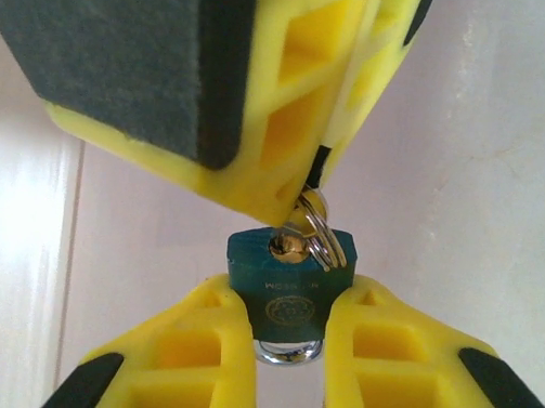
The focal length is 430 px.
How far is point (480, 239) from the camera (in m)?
0.158
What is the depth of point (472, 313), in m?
0.159
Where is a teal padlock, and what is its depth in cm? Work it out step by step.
Pixel: (289, 299)
Opposite edges: (231, 284), (346, 288)
Apparent span = √((346 - 231)² + (288 - 284)²) = 115 px
Actual span ≈ 2.2 cm
Distance = focal length × actual span / apparent span = 430 × 2.2 / 115 = 8.2 cm
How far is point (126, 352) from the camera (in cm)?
6.4
